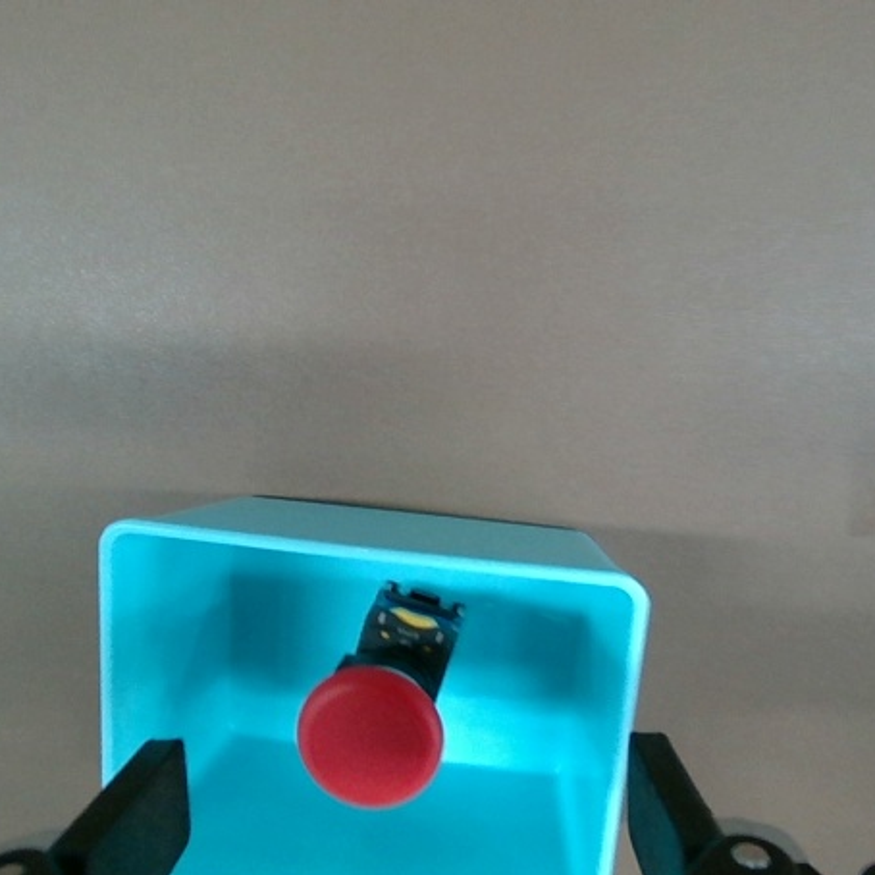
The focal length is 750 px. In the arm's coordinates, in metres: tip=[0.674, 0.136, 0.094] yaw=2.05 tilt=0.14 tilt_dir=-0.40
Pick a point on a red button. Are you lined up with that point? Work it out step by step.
Red button: at (371, 737)
Spot straight below the gripper: (430, 694)
Gap right in the picture: about -0.015 m
Gap up in the picture: about -0.009 m
Picture right, in the arm's axes = (cos(yaw), sin(yaw)) = (cos(2.05), sin(2.05)) = (-0.461, 0.887)
Picture up, in the arm's axes = (-sin(yaw), cos(yaw)) = (-0.887, -0.461)
Move = gap right * picture right + gap up * picture up = -0.015 * (-0.461, 0.887) + (-0.009) * (-0.887, -0.461) = (0.015, -0.009) m
Target = tip + move = (0.674, 0.136) + (0.015, -0.009) = (0.689, 0.127) m
Distance to move = sqrt(0.015^2 + (-0.009)^2) = 0.017 m
Lined up (within 0.02 m)? 0.017 < 0.02, so yes
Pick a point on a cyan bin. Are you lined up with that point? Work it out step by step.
Cyan bin: at (359, 542)
Spot straight below the gripper: (430, 694)
Gap right in the picture: about -0.019 m
Gap up in the picture: about 0.037 m
Picture right, in the arm's axes = (cos(yaw), sin(yaw)) = (cos(2.05), sin(2.05)) = (-0.461, 0.887)
Picture up, in the arm's axes = (-sin(yaw), cos(yaw)) = (-0.887, -0.461)
Move = gap right * picture right + gap up * picture up = -0.019 * (-0.461, 0.887) + 0.037 * (-0.887, -0.461) = (-0.024, -0.034) m
Target = tip + move = (0.674, 0.136) + (-0.024, -0.034) = (0.650, 0.102) m
Distance to move = sqrt((-0.024)^2 + (-0.034)^2) = 0.042 m
Lined up (within 0.02 m)? 0.042 >= 0.02, so no
